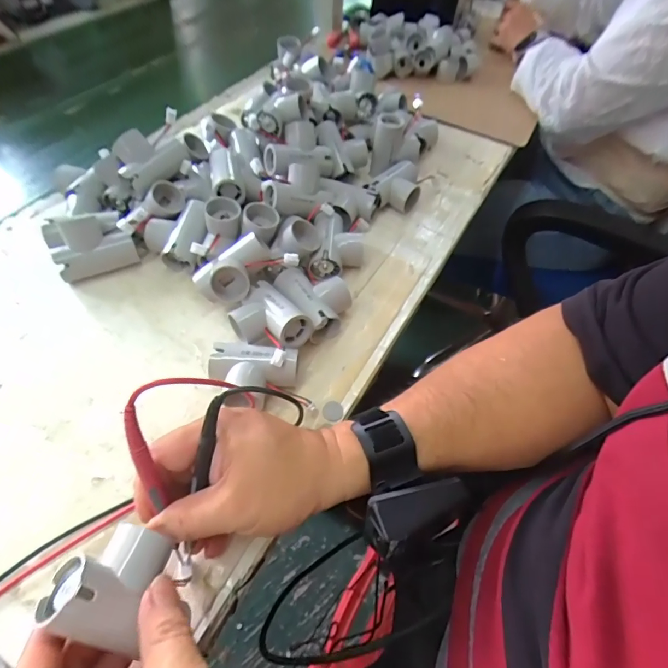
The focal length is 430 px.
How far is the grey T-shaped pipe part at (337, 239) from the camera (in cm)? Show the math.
Edges: (322, 204), (322, 280)
True size ≈ 8.1 cm
Apparent size = 280 - 204 = 76 px
Depth = focal length * true size / apparent size = 430 * 8.1 / 76 = 45.8 cm
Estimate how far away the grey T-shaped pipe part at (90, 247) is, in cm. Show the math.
Edges: (52, 259), (130, 235)
True size ≈ 8.3 cm
Apparent size = sqrt((130 - 52)^2 + (259 - 235)^2) = 82 px
Depth = focal length * true size / apparent size = 430 * 8.3 / 82 = 43.5 cm
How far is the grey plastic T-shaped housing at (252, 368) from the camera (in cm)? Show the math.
Edges: (208, 360), (297, 367)
True size ≈ 7.6 cm
Apparent size = sqrt((297 - 208)^2 + (367 - 360)^2) = 89 px
Depth = focal length * true size / apparent size = 430 * 7.6 / 89 = 36.7 cm
